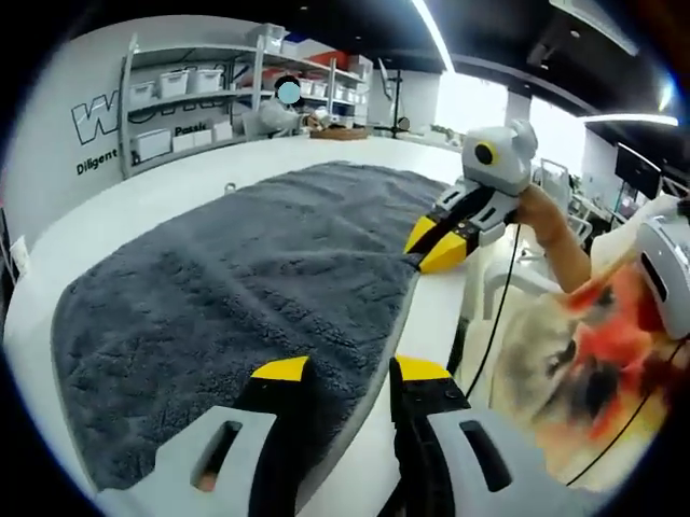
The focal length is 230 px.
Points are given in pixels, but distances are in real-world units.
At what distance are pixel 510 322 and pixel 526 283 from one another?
0.17 meters

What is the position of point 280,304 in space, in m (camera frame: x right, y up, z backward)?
(-0.048, -0.032, -0.154)

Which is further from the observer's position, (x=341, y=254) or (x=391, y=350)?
(x=341, y=254)

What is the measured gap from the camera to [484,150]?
0.596ft

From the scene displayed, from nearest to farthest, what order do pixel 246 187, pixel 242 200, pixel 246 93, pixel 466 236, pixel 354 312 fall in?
pixel 354 312 → pixel 466 236 → pixel 242 200 → pixel 246 187 → pixel 246 93

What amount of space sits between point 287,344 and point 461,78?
6307mm

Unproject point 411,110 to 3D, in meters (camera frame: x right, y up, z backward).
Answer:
(1.557, 3.721, -4.723)

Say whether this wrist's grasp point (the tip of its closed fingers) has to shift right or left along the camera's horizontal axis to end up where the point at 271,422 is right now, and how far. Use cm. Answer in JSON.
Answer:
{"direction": "left", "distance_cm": 2.2}

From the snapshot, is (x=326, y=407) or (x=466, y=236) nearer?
(x=326, y=407)

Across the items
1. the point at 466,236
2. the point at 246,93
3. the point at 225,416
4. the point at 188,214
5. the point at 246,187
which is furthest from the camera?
the point at 246,93

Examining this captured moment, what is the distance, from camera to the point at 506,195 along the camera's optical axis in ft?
0.66

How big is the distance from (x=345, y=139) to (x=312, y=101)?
2772 mm

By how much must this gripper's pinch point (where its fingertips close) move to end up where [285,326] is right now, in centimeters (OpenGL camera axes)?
(-3.8, 0.7, -1.4)

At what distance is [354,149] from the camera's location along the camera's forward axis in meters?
0.88

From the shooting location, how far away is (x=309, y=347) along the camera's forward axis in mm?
128

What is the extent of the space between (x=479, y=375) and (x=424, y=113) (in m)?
6.04

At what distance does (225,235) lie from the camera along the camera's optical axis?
0.22 meters

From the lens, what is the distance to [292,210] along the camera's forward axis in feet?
0.94

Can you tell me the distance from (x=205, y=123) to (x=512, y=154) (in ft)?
10.35

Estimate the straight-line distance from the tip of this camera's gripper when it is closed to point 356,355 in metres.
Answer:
0.01

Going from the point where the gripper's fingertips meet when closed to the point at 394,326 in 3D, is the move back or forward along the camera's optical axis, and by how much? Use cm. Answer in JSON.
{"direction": "forward", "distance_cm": 2.5}

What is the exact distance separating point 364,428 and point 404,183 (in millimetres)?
437

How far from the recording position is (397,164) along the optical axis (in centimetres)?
65.2

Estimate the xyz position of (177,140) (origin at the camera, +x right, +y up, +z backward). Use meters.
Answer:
(-1.714, 1.178, -1.568)

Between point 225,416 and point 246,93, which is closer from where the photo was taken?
point 225,416

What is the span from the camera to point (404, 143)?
1.41m

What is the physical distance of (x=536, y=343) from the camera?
0.17 metres
